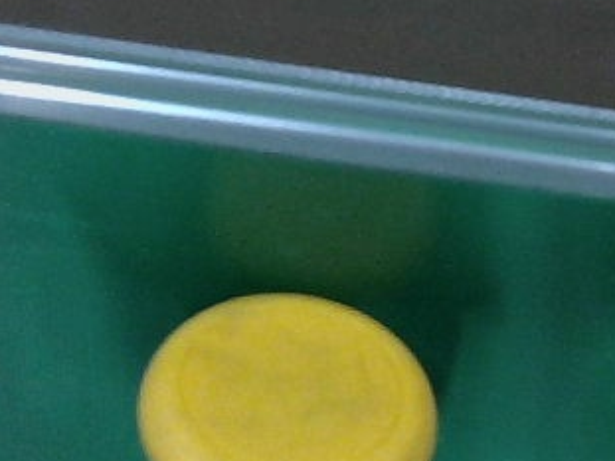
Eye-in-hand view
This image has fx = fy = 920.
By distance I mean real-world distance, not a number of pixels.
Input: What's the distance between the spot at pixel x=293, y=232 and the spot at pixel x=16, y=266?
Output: 49 mm
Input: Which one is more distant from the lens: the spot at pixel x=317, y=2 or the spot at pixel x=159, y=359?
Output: The spot at pixel x=317, y=2
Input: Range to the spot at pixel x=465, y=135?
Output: 126 mm
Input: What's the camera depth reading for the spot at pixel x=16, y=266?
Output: 163 mm
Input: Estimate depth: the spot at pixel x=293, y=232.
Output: 156 mm
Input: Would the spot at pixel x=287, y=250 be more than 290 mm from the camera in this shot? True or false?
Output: False
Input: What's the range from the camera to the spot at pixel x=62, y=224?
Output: 159 mm
